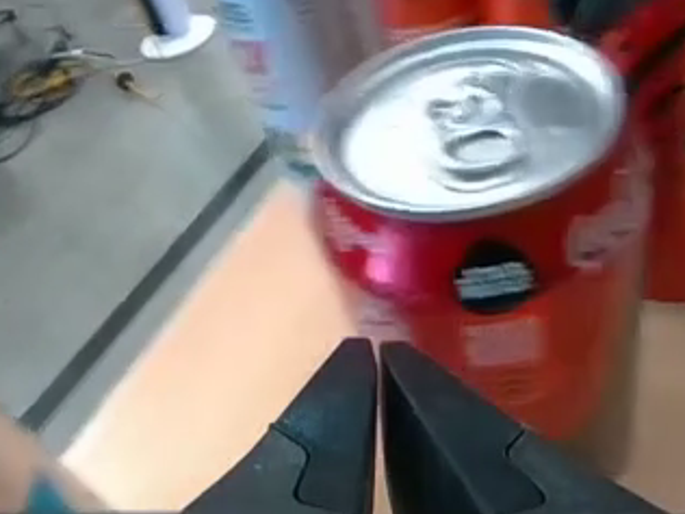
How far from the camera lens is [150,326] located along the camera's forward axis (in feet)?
5.612

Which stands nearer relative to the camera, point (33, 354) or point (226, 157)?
point (33, 354)

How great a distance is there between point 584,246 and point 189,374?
0.182m

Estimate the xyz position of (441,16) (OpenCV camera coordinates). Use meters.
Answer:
(0.048, -0.119, 0.349)

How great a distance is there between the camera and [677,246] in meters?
0.204

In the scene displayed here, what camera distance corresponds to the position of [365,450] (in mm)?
70

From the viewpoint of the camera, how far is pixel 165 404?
0.847ft

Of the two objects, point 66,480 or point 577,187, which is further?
point 66,480

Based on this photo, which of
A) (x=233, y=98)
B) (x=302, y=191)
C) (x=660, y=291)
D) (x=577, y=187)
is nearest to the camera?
(x=577, y=187)

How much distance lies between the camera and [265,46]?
23.9cm

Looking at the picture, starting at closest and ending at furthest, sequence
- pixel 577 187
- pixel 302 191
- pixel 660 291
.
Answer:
pixel 577 187
pixel 660 291
pixel 302 191

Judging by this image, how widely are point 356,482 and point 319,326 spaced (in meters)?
0.202

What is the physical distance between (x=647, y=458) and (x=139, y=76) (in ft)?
8.255

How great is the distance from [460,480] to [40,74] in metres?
3.031

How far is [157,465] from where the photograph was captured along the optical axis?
0.242 m

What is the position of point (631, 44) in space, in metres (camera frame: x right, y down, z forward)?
(0.067, -0.050, 0.165)

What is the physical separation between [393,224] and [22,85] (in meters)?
2.972

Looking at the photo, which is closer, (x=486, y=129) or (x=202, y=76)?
(x=486, y=129)

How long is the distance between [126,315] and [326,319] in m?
1.590

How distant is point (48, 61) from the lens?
110.00 inches

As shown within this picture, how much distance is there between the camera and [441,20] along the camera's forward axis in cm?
35.0

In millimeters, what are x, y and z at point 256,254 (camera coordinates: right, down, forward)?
(-37, -1, 299)

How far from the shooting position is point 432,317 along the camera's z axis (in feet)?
0.403
